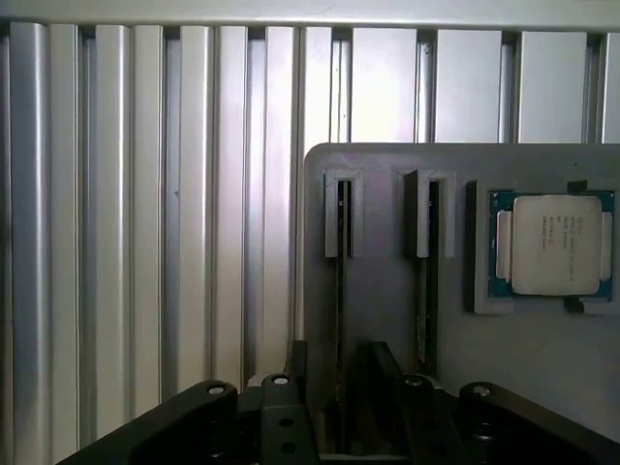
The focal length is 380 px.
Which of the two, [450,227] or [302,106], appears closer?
[450,227]

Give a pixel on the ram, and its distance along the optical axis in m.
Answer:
(341, 292), 0.171 m

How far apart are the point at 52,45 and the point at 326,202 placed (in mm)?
152

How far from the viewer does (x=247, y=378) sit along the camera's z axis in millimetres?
184

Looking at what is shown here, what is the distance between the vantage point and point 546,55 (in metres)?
0.177

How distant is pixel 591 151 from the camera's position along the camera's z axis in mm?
172

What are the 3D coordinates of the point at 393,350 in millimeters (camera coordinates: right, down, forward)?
(38, 52, 173)

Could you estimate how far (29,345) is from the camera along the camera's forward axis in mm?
182

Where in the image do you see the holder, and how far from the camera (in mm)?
(387,292), 173 mm

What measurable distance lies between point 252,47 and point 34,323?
0.554 ft

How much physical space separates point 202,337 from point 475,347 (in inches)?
5.01

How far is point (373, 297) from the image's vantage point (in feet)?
0.569

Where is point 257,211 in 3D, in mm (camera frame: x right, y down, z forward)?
(-25, -12, 182)

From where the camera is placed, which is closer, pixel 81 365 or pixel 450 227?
pixel 450 227

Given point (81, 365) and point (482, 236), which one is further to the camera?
point (81, 365)

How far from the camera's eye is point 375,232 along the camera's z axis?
6.80 inches

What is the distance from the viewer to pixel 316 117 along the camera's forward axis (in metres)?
0.178

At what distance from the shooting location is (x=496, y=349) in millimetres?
174

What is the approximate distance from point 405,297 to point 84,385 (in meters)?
0.159
